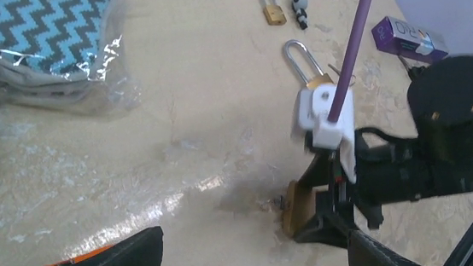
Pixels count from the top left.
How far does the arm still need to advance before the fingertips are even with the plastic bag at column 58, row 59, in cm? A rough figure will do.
In the gripper's forward direction, the gap from the tips to the plastic bag at column 58, row 59 measures 17 centimetres.

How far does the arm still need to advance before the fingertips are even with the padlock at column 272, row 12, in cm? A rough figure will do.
In the gripper's forward direction, the gap from the tips to the padlock at column 272, row 12 measures 43 centimetres.

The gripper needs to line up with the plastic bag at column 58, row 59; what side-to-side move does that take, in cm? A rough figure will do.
Relative to the jaws, the side-to-side position of the plastic bag at column 58, row 59 is 16 centimetres to the left.

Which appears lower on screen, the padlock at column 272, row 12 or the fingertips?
In the camera image, the fingertips appear lower than the padlock at column 272, row 12.

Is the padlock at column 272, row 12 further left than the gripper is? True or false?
false

